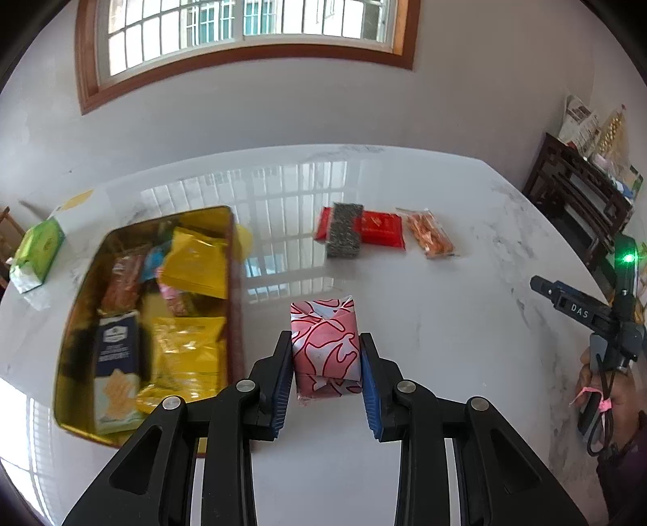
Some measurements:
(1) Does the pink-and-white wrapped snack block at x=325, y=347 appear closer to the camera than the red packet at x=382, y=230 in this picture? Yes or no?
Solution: yes
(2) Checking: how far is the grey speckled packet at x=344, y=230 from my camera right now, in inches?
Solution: It's 10.1 in away.
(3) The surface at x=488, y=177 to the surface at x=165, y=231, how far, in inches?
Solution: Roughly 27.1 in.
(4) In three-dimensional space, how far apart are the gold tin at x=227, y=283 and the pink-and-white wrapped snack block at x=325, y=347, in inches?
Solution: Somewhere around 4.2 in.
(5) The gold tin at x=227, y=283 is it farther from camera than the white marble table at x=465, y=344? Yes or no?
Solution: no
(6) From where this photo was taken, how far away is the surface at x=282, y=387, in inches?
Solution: It's about 3.2 in away.
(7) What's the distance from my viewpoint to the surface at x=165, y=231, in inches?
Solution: Somewhere near 9.7 in.
